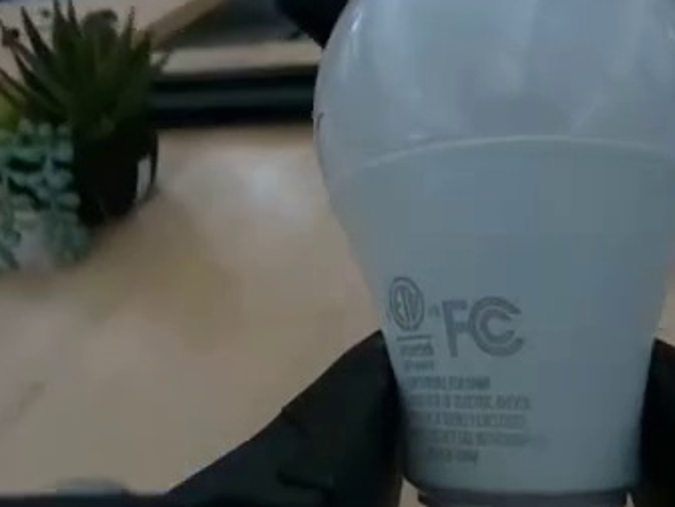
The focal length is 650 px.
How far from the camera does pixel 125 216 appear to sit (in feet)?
1.41

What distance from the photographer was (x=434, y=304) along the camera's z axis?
0.269ft

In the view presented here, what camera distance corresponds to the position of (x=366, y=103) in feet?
0.27

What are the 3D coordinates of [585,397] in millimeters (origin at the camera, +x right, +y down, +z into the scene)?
(31, 18, 78)

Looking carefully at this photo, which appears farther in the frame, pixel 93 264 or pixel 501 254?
pixel 93 264

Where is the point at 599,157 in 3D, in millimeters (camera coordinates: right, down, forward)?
(31, -11, 72)

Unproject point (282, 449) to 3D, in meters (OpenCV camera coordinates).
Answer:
(-0.005, 0.020, 0.069)

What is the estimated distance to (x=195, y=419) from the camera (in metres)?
0.28

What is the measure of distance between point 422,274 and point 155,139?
0.38 metres

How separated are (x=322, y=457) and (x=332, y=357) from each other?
0.717 ft

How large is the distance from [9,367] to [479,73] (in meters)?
0.32

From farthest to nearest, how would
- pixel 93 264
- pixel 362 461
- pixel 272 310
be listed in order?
pixel 93 264 → pixel 272 310 → pixel 362 461

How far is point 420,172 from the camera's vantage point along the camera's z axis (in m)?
0.08

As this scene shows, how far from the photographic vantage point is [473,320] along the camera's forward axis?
79 mm

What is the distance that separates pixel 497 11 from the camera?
0.07 metres

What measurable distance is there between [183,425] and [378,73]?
22.3 centimetres

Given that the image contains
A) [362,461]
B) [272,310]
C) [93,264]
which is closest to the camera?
[362,461]

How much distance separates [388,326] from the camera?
0.09m

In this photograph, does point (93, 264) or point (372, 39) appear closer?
point (372, 39)

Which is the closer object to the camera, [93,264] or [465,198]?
[465,198]

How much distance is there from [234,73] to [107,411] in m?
0.32

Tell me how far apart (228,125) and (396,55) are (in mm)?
436

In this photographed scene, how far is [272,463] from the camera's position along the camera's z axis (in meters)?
0.07
